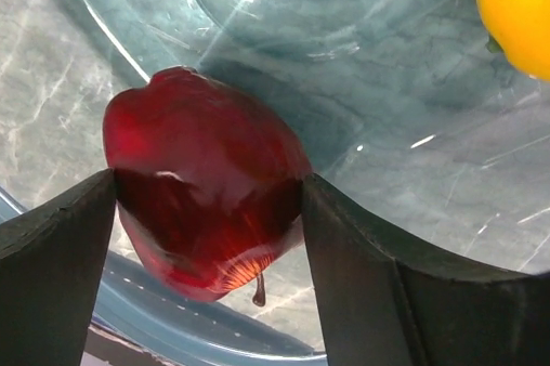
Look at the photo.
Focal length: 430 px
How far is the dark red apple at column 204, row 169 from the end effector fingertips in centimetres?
Estimated at 1.5 centimetres.
